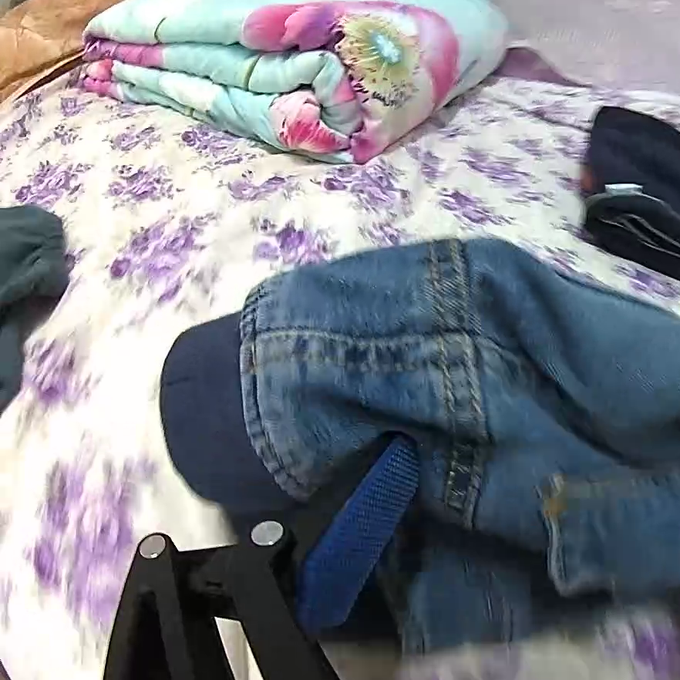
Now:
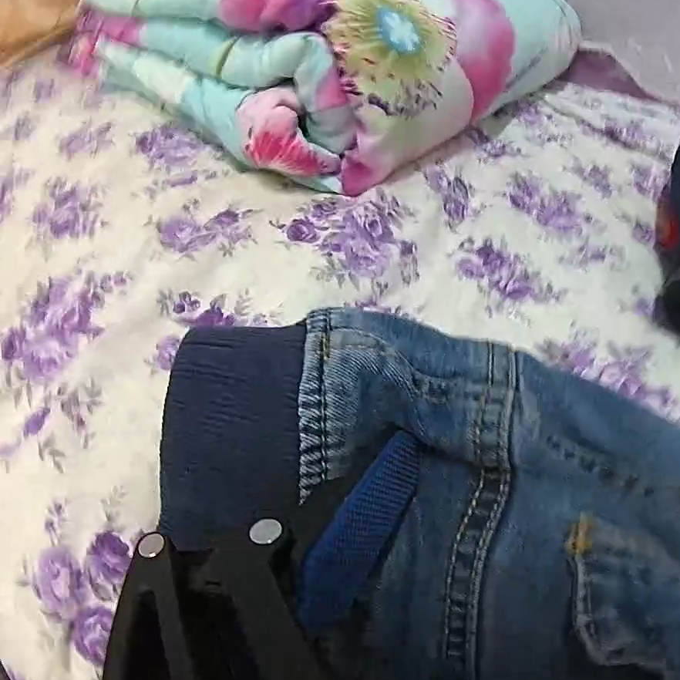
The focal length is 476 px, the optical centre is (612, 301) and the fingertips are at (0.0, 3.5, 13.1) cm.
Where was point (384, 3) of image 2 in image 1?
[372, 28]
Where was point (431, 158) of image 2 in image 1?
[408, 138]
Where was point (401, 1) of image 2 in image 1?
[381, 25]
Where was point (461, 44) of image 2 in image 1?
[425, 53]
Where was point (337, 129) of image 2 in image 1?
[347, 118]
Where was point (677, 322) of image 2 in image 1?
[596, 239]
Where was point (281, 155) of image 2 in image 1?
[310, 137]
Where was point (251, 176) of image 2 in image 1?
[282, 155]
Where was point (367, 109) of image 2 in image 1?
[371, 102]
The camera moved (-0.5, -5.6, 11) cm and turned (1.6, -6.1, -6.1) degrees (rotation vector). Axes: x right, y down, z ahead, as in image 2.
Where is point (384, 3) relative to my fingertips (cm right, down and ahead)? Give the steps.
Match in image 1: (372, 28)
Lens distortion: too large to triangulate
Depth: about 19.5 cm
Right of the camera: about -12.2 cm
Down from the camera: about -15.9 cm
Offset = (right, down, depth) - fingertips = (-12.2, -15.9, 19.5) - (0.0, 3.5, 13.1) = (-12.2, -19.4, 6.4) cm
Between the fingers? no
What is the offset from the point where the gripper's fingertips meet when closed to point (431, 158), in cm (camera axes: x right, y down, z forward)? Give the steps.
Match in image 1: (408, 138)
Lens distortion: too large to triangulate
Depth: about 28.3 cm
Right of the camera: about -11.7 cm
Down from the camera: about -9.3 cm
Offset = (right, down, depth) - fingertips = (-11.7, -9.3, 28.3) - (0.0, 3.5, 13.1) = (-11.7, -12.8, 15.2) cm
Between the fingers? no
